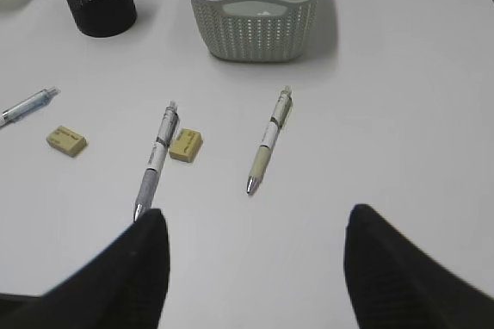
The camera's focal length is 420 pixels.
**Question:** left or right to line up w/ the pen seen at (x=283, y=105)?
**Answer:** Right.

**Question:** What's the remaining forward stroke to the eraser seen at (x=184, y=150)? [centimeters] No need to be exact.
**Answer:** Around 28 centimeters.

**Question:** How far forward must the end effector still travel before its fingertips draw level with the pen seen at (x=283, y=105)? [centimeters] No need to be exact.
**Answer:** Around 33 centimeters.

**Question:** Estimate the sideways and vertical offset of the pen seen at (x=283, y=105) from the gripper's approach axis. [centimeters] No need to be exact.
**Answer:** Right: 3 centimeters and down: 7 centimeters.

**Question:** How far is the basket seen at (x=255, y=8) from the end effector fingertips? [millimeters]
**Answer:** Around 391 millimeters.

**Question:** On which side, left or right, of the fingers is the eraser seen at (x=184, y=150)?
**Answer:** Left.

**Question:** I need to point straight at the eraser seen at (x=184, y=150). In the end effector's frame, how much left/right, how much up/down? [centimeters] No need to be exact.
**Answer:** Left: 7 centimeters and down: 9 centimeters.

